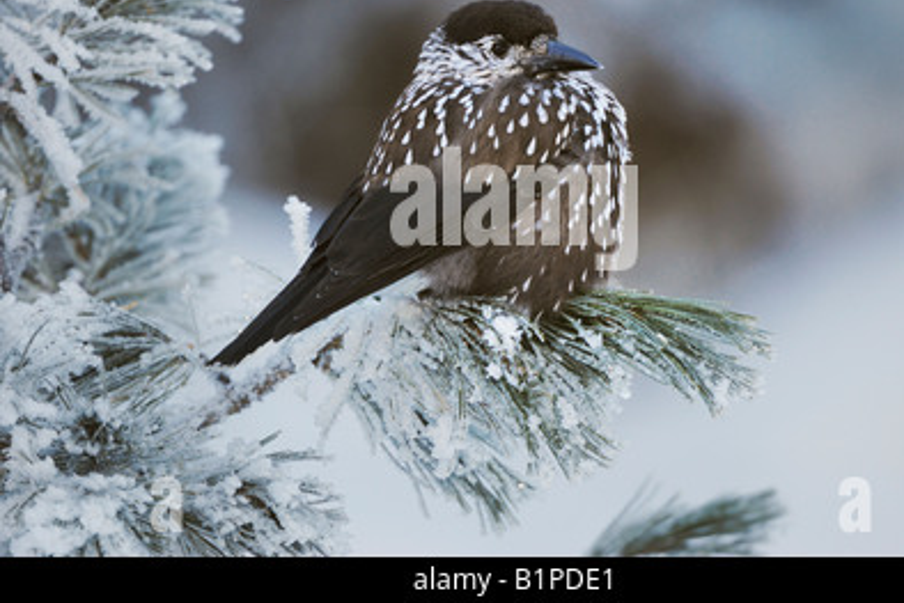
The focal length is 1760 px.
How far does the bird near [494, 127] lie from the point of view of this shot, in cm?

106.0 centimeters

